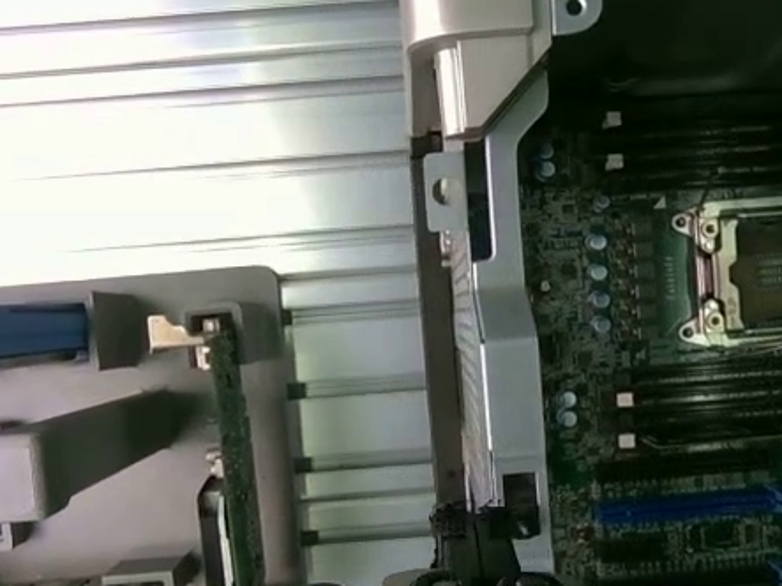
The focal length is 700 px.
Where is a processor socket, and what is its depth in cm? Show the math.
Position in the image: (775, 262)
Edge pixels: (769, 198), (778, 339)
Span in the image = √((778 - 769)² + (339 - 198)²) = 141 px
Actual span ≈ 7.2 cm
Distance = focal length · actual span / span in the image = 700 · 7.2 / 141 = 35.7 cm
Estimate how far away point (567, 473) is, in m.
0.356
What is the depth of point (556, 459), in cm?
35.6
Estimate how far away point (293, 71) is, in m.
0.365
